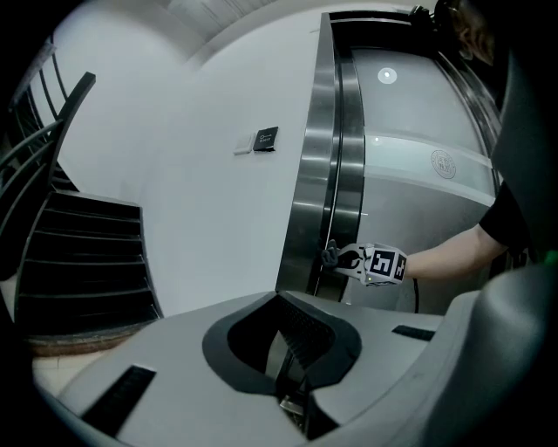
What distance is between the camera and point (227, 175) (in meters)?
0.48

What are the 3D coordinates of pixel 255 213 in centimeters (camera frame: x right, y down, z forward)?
(-7.2, -1.8, 38.7)

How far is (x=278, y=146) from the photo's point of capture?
0.38m

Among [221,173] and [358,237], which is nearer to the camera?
[358,237]

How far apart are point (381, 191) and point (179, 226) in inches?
37.60

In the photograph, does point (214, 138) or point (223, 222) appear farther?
point (214, 138)

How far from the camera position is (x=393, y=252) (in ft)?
0.69

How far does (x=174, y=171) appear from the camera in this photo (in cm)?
77.4

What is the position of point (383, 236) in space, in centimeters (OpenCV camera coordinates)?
(35.0, 5.6, 37.4)

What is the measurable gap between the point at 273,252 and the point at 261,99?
643 mm

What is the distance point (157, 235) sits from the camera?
2.735 feet

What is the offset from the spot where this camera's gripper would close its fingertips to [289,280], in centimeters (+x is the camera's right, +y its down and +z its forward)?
(1.5, 8.9, 18.0)

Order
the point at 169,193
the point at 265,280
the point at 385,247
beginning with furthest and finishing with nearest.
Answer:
the point at 169,193 > the point at 265,280 > the point at 385,247

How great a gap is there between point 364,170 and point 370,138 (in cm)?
15.6

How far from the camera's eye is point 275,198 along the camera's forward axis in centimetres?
36.2

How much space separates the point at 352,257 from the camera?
33.2 cm

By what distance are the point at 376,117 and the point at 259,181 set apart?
1.920 ft

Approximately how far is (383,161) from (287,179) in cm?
38.4

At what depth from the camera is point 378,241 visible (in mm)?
378

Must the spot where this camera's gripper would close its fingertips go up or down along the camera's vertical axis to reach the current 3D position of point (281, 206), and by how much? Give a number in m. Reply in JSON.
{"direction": "up", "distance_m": 0.088}

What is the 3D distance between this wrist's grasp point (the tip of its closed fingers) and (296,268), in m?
0.19

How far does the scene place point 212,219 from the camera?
483 mm

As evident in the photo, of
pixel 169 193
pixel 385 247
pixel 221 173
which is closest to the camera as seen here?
pixel 385 247

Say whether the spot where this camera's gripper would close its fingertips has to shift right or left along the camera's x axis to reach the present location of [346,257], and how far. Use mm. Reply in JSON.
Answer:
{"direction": "right", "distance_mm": 186}

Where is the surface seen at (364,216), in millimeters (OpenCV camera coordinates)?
(294, -12, 405)

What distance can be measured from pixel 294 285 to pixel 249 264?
153 millimetres

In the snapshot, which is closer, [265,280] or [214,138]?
[265,280]
